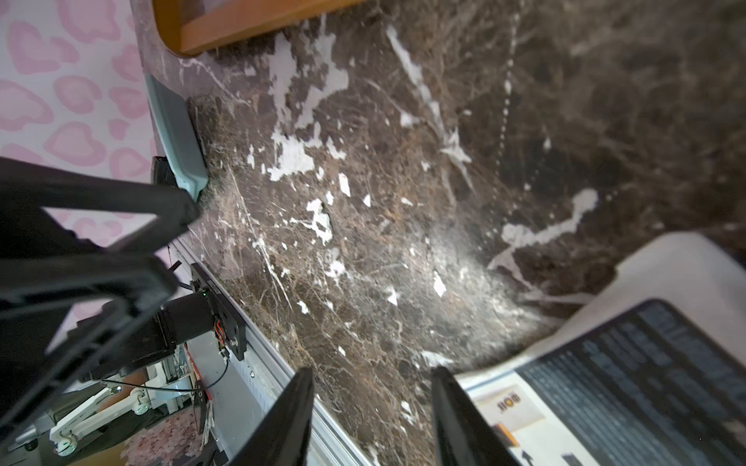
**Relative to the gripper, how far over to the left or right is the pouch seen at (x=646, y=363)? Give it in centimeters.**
9.2 centimeters right

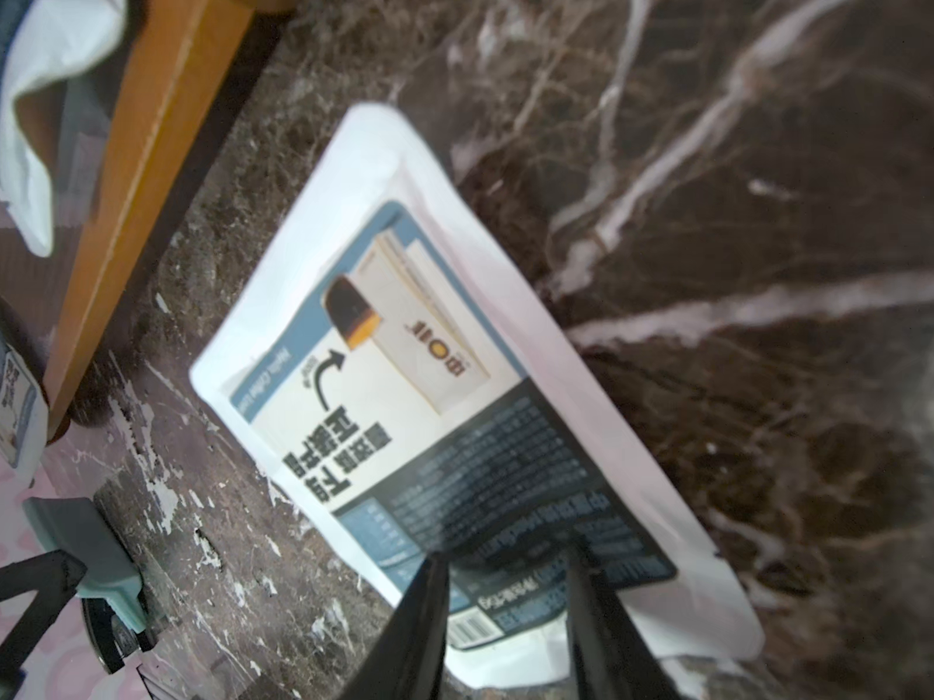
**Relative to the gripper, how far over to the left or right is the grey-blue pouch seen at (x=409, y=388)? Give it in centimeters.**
2.4 centimeters left

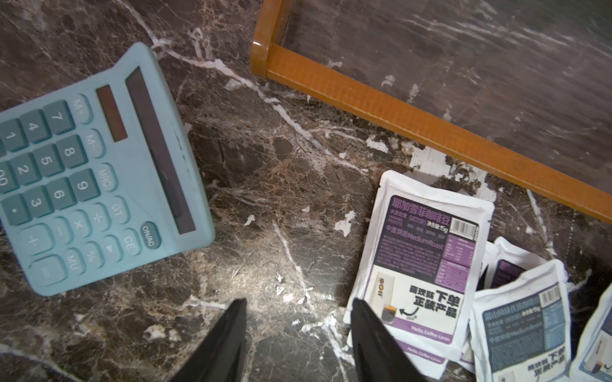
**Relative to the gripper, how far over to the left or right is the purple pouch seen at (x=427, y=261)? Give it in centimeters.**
10.5 centimeters right

